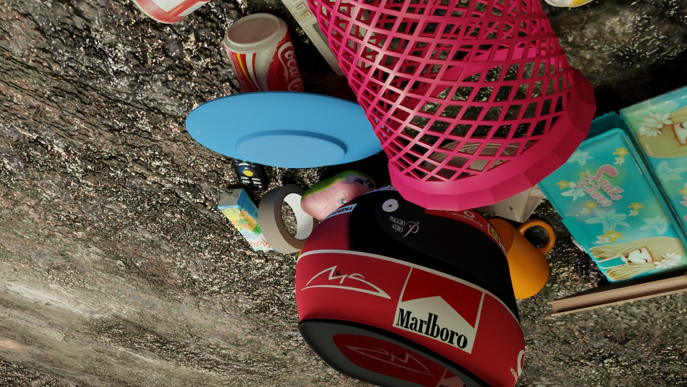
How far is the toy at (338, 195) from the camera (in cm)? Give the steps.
Endpoints: (304, 211), (366, 175)
Physical span ≈ 9.7 cm
Apparent span = √((366 − 304)² + (211 − 175)²) = 72 px
Focal length ≈ 490 px
Distance = focal length × physical span / apparent span = 490 × 9.7 / 72 = 66.0 cm
